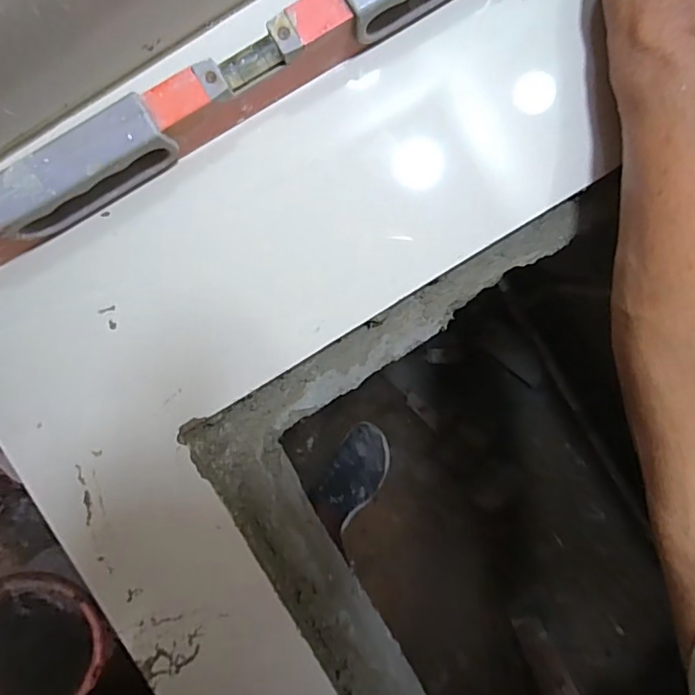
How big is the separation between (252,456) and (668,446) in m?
0.261

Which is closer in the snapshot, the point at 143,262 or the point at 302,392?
the point at 143,262

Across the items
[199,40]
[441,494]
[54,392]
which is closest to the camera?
[199,40]

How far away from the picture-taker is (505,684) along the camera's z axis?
4.075ft

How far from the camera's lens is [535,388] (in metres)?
1.220

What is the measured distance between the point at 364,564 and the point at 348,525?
0.091 m

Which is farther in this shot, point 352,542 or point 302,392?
point 352,542

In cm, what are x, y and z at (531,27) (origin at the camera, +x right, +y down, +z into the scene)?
(12.1, -21.0, 31.0)

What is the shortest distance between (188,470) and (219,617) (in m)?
0.102

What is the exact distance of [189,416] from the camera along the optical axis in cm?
35.8

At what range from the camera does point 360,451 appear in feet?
3.873

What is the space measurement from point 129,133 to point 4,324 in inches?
6.70

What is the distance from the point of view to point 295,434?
124.8cm

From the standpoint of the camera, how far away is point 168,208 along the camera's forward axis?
0.333m

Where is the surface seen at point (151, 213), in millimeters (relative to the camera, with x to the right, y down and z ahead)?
(-131, -91, 332)

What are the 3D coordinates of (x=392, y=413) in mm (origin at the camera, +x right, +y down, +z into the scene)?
(103, 138, 1229)

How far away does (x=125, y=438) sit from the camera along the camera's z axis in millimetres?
360

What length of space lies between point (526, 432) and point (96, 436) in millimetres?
1053

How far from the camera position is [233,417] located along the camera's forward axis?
385mm

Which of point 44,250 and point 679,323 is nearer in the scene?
point 679,323

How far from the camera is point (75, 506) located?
0.367m

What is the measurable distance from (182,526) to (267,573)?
66 millimetres

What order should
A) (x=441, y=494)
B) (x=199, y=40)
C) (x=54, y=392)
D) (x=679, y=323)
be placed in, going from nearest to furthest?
1. (x=679, y=323)
2. (x=199, y=40)
3. (x=54, y=392)
4. (x=441, y=494)
